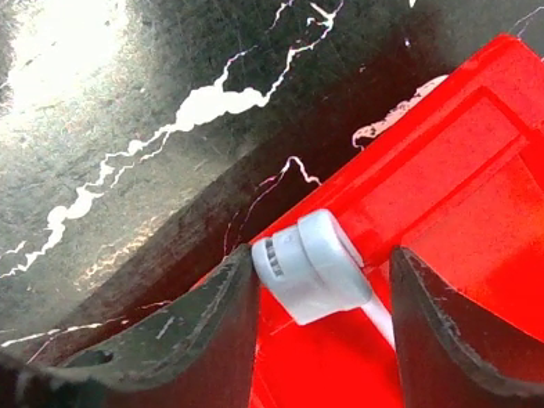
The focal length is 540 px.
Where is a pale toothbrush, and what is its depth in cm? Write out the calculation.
Pixel: (307, 264)
Opposite edges: (289, 312), (363, 272)
Apparent size = sqrt((363 - 289)^2 + (312 - 272)^2) = 84 px
Real size ≈ 2.2 cm
Depth = focal length * real size / apparent size = 540 * 2.2 / 84 = 14.1 cm
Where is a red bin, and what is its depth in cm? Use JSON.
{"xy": [536, 212], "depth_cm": 20.9}
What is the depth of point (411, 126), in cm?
15.0
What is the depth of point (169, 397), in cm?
6.2
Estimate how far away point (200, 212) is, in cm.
18.1
